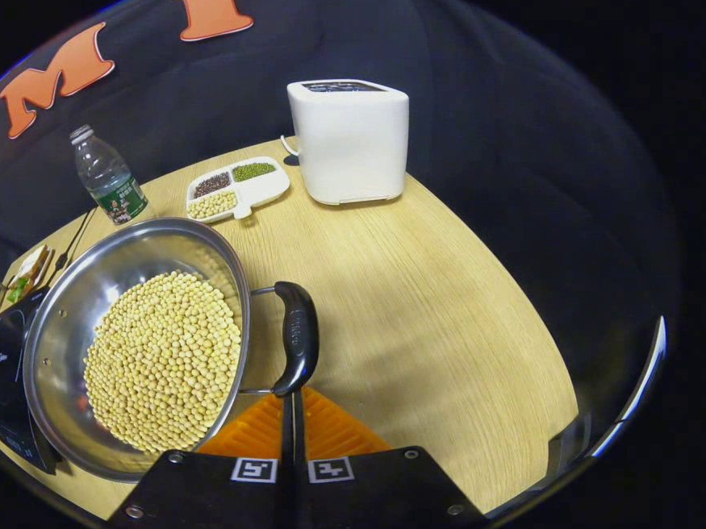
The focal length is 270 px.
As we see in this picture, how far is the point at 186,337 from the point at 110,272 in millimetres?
140

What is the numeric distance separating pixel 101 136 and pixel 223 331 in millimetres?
597

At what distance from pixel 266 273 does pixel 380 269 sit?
0.348ft

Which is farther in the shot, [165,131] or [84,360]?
[165,131]

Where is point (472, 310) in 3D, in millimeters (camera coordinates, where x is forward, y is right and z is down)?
(209, 108, 43)

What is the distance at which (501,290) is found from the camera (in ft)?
0.734

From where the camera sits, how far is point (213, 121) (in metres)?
0.427

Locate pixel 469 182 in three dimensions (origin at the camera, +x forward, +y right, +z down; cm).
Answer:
(69.0, 36.7, -27.6)

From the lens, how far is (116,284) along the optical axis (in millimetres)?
191

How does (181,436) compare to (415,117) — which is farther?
(415,117)

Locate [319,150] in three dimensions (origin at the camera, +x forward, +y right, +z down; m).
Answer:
(0.231, -0.026, -0.128)

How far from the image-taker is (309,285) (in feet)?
0.730

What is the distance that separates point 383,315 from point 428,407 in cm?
9.1

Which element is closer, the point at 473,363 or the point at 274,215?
the point at 473,363

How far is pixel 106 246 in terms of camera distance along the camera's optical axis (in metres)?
0.178

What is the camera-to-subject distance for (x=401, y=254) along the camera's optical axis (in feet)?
0.821

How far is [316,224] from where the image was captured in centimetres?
27.8

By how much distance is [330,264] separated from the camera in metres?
0.239

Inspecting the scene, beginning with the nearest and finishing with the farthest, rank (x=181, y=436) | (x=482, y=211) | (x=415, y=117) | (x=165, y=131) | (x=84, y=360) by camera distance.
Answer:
1. (x=181, y=436)
2. (x=84, y=360)
3. (x=165, y=131)
4. (x=415, y=117)
5. (x=482, y=211)

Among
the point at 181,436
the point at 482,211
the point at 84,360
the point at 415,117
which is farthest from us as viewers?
the point at 482,211

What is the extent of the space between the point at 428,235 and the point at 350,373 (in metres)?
0.178

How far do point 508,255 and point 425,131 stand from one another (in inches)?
19.46

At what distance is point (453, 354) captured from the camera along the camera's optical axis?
182mm
